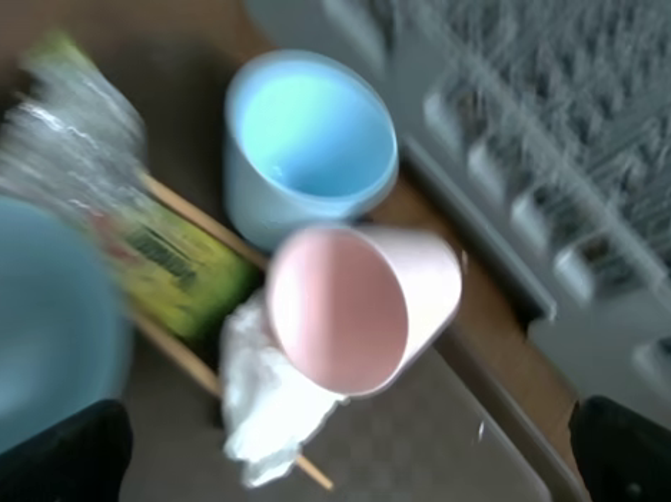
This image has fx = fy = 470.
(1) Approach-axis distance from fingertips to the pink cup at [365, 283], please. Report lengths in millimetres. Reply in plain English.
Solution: Ignoring sideways offset, the pink cup at [365, 283] is ahead of the fingertips along the approach axis by 105 millimetres.
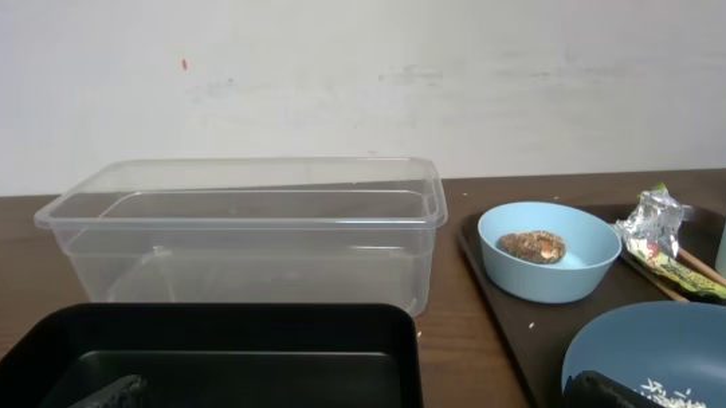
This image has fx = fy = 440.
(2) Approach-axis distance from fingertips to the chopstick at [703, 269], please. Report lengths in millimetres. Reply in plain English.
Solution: Ignoring sideways offset, the chopstick at [703, 269] is ahead of the fingertips along the approach axis by 279 millimetres.
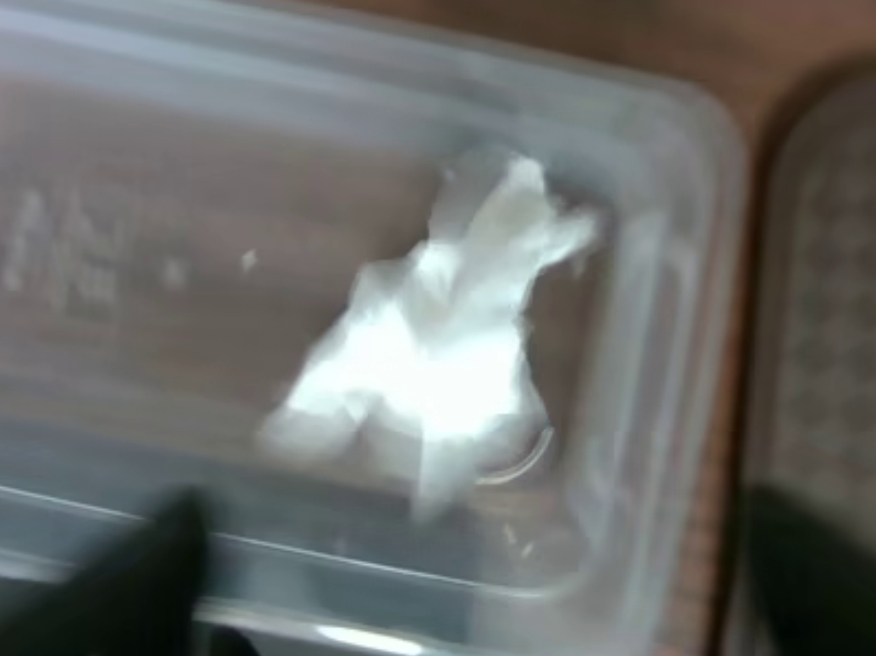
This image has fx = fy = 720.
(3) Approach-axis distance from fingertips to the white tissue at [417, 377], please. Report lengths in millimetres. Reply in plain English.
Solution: Ignoring sideways offset, the white tissue at [417, 377] is ahead of the fingertips along the approach axis by 137 millimetres.
